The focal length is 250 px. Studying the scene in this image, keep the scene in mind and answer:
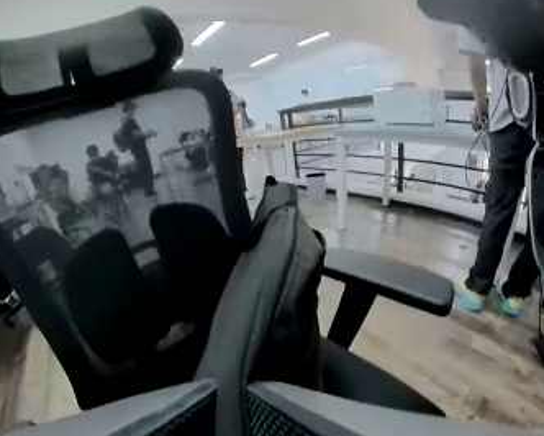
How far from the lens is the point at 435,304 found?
0.31m

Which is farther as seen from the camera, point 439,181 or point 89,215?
point 439,181

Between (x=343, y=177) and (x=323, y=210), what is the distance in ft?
2.15

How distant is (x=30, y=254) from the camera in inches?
9.98

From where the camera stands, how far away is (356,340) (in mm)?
995

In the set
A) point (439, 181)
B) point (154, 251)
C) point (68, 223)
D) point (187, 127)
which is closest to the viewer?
point (68, 223)

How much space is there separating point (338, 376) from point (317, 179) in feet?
8.07

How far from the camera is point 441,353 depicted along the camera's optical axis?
2.821 feet

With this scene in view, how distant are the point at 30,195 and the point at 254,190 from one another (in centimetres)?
313.5

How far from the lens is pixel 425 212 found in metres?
2.13

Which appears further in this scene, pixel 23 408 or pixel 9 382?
pixel 9 382

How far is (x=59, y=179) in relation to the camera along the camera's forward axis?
29.9cm

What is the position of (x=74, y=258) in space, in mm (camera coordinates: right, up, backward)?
(-297, -52, -298)

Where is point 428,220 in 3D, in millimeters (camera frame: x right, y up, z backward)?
(1299, 15, -1966)

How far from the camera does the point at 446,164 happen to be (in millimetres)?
2028

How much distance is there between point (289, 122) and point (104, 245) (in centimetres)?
306.9

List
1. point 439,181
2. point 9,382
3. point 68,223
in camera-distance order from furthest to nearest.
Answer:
1. point 439,181
2. point 9,382
3. point 68,223

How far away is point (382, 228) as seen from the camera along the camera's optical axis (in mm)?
1941

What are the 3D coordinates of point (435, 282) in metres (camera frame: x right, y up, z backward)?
(0.252, -0.089, -0.346)

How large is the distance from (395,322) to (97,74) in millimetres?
1341

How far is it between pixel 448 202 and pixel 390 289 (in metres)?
2.23

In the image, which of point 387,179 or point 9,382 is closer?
point 9,382

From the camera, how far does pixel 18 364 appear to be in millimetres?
812
